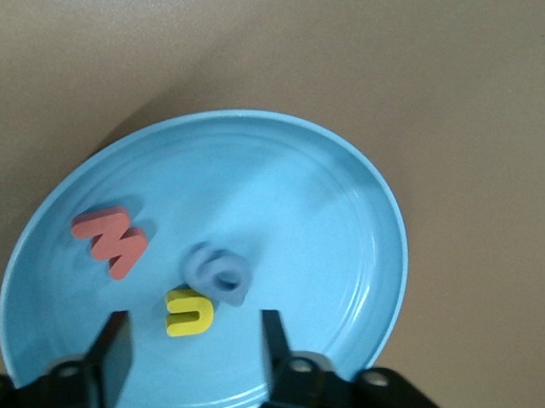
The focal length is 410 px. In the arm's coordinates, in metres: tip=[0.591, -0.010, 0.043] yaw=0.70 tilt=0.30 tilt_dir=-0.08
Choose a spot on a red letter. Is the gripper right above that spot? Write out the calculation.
Red letter: pixel (111, 240)
Where the gripper would land: (181, 271)
Gap right in the picture ≈ -0.031 m
Gap up in the picture ≈ 0.025 m
Picture right, in the arm's axes = (cos(yaw), sin(yaw)) = (cos(0.70), sin(0.70)) = (0.765, 0.644)
Picture up, in the arm's axes = (-sin(yaw), cos(yaw)) = (-0.644, 0.765)
Move = gap right · picture right + gap up · picture up = -0.031 · (0.765, 0.644) + 0.025 · (-0.644, 0.765) = (-0.040, -0.001) m
New position = tip + move = (0.591, -0.010) + (-0.040, -0.001) = (0.551, -0.011) m
Distance to move = √((-0.040)² + (-0.001)²) = 0.040 m
Lined up (within 0.02 m)? 0.040 ≥ 0.02, so no
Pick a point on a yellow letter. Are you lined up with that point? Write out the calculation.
Yellow letter: pixel (189, 313)
Where the gripper would land: (181, 271)
Gap right in the picture ≈ 0.003 m
Gap up in the picture ≈ -0.023 m
Picture right, in the arm's axes = (cos(yaw), sin(yaw)) = (cos(0.70), sin(0.70)) = (0.765, 0.644)
Picture up, in the arm's axes = (-sin(yaw), cos(yaw)) = (-0.644, 0.765)
Move = gap right · picture right + gap up · picture up = 0.003 · (0.765, 0.644) + (-0.023) · (-0.644, 0.765) = (0.017, -0.016) m
New position = tip + move = (0.591, -0.010) + (0.017, -0.016) = (0.608, -0.026) m
Distance to move = √(0.017² + (-0.016)²) = 0.023 m
Lined up (within 0.02 m)? 0.023 ≥ 0.02, so no
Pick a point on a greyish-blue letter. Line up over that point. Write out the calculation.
Greyish-blue letter: pixel (218, 271)
Where the gripper would land: (181, 271)
Gap right in the picture ≈ 0.019 m
Gap up in the picture ≈ -0.001 m
Picture right, in the arm's axes = (cos(yaw), sin(yaw)) = (cos(0.70), sin(0.70)) = (0.765, 0.644)
Picture up, in the arm's axes = (-sin(yaw), cos(yaw)) = (-0.644, 0.765)
Move = gap right · picture right + gap up · picture up = 0.019 · (0.765, 0.644) + (-0.001) · (-0.644, 0.765) = (0.015, 0.011) m
New position = tip + move = (0.591, -0.010) + (0.015, 0.011) = (0.606, 0.001) m
Distance to move = √(0.015² + 0.011²) = 0.019 m
Lined up to begin with (within 0.02 m)? 0.019 < 0.02, so yes
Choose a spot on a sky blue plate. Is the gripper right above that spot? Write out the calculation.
Sky blue plate: pixel (338, 198)
Where the gripper would land: (181, 271)
Gap right in the picture ≈ 0.081 m
Gap up in the picture ≈ 0.034 m
Picture right, in the arm's axes = (cos(yaw), sin(yaw)) = (cos(0.70), sin(0.70)) = (0.765, 0.644)
Picture up, in the arm's axes = (-sin(yaw), cos(yaw)) = (-0.644, 0.765)
Move = gap right · picture right + gap up · picture up = 0.081 · (0.765, 0.644) + 0.034 · (-0.644, 0.765) = (0.040, 0.078) m
New position = tip + move = (0.591, -0.010) + (0.040, 0.078) = (0.631, 0.068) m
Distance to move = √(0.040² + 0.078²) = 0.088 m
Lined up (within 0.02 m)? 0.088 ≥ 0.02, so no
